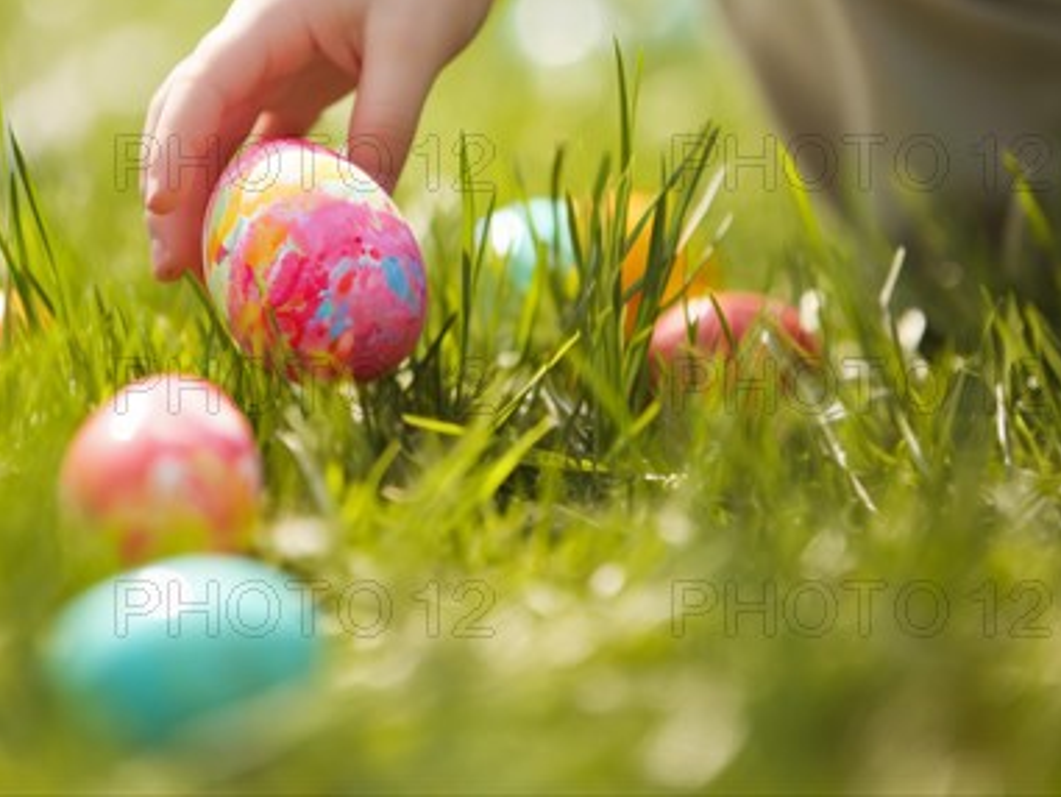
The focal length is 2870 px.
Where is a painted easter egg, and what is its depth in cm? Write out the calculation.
Position in the image: (182, 645)
Edge pixels: (48, 672), (313, 617)
Size in pixels = sqrt((313 - 48)^2 + (672 - 617)^2) = 271 px
Real size ≈ 5.4 cm
Depth = focal length * real size / size in pixels = 2870 * 5.4 / 271 = 57.2 cm
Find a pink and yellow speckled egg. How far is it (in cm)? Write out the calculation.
Position in the image: (313, 263)
Edge pixels: (235, 160), (391, 369)
Size in pixels = sqrt((391 - 235)^2 + (369 - 160)^2) = 261 px
Real size ≈ 6.4 cm
Depth = focal length * real size / size in pixels = 2870 * 6.4 / 261 = 70.4 cm
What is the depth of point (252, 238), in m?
0.70
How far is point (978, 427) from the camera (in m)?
0.68
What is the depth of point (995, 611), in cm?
60.5
